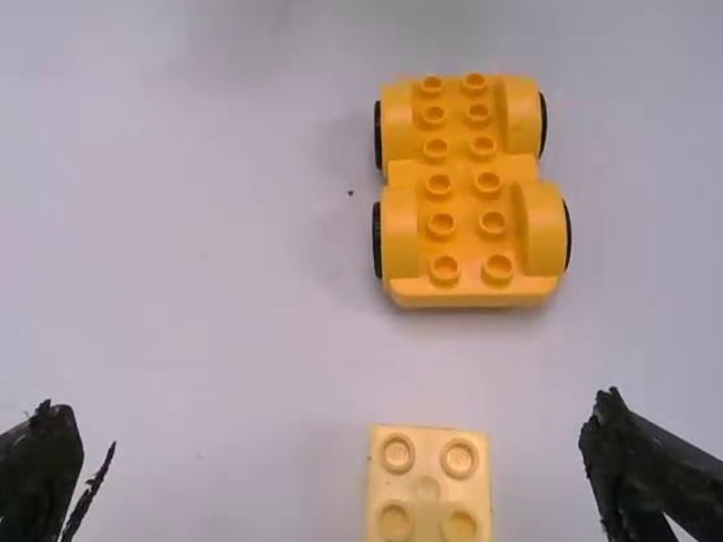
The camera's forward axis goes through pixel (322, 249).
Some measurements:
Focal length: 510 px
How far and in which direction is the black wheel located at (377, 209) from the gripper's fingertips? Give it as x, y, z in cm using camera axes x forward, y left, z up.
7.5, -1.8, 4.8

